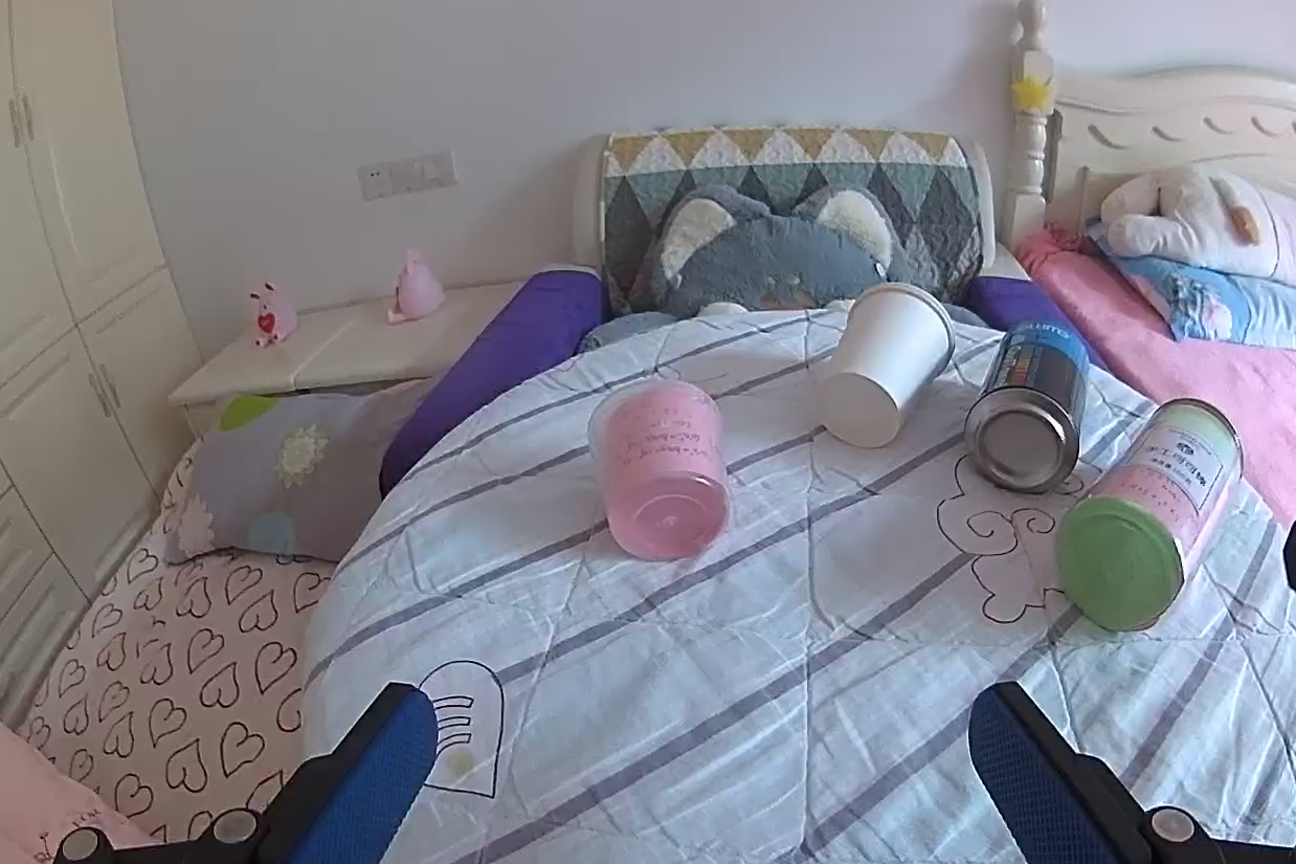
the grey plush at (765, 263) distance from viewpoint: 91.5 cm
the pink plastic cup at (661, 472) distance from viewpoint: 27.5 cm
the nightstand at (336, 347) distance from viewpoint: 118.9 cm
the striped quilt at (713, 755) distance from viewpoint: 22.0 cm
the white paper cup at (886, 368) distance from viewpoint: 33.8 cm
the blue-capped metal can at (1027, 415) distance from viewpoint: 29.4 cm
